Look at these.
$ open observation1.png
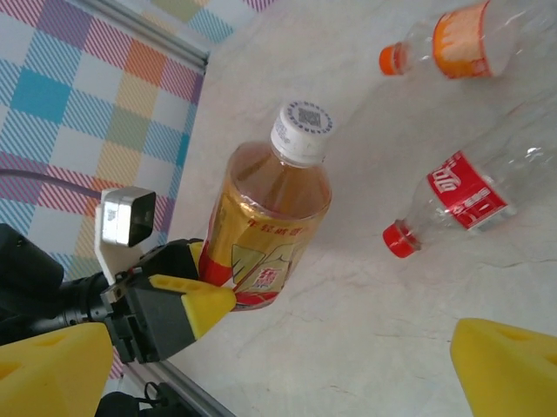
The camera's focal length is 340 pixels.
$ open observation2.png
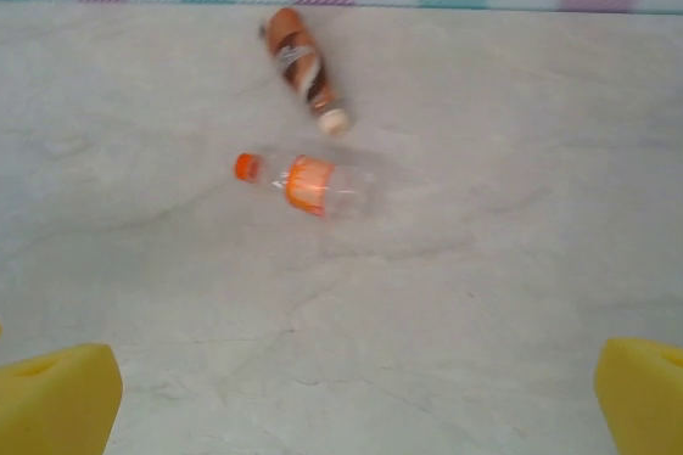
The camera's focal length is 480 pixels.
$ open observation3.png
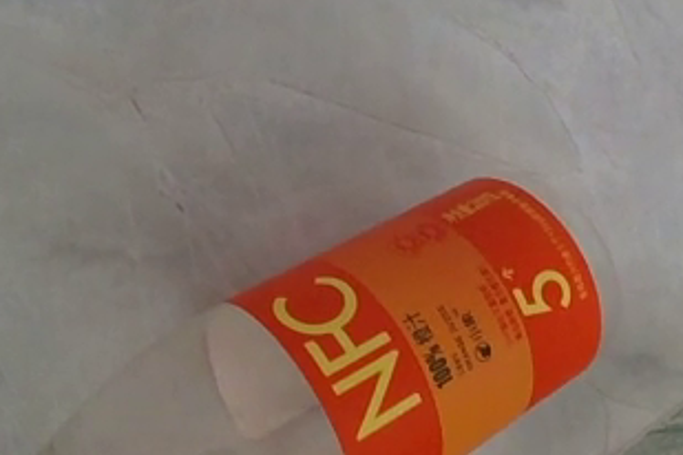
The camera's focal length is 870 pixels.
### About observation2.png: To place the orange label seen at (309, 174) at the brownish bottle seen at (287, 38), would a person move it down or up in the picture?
up

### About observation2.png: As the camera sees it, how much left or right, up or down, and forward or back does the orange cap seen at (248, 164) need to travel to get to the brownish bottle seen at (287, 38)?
right 37mm, then up 145mm, then forward 39mm

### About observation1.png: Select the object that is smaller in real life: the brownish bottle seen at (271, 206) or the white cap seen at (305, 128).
the white cap

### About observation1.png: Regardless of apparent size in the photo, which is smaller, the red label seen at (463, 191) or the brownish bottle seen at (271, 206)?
the red label

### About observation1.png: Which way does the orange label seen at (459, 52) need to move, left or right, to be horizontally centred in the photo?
left

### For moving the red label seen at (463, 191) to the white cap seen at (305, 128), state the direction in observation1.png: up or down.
up

